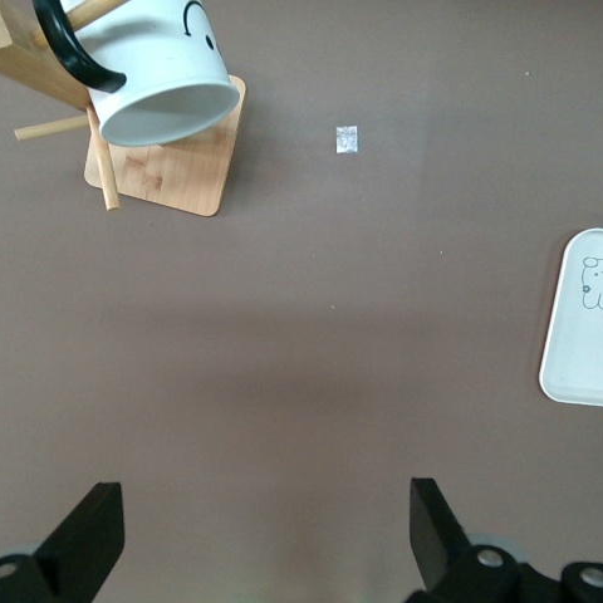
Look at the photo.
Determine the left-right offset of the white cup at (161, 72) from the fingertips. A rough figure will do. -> Left 3 inches.
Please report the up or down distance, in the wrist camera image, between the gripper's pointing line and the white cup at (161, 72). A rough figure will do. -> Up 7 inches.
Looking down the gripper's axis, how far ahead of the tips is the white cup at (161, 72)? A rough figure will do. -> 5 inches.
